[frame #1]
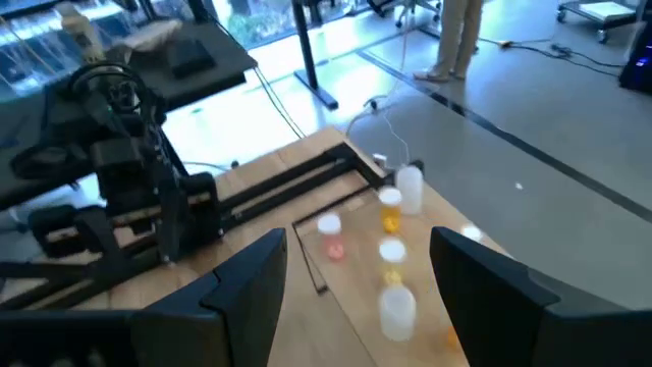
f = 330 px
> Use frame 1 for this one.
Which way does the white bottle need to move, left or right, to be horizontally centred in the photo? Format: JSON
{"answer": "right"}
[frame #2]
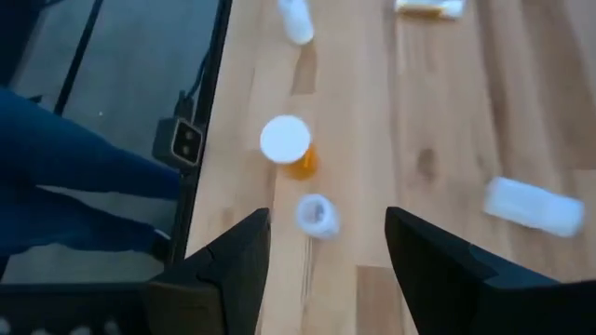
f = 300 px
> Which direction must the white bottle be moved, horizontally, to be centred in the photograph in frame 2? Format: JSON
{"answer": "left"}
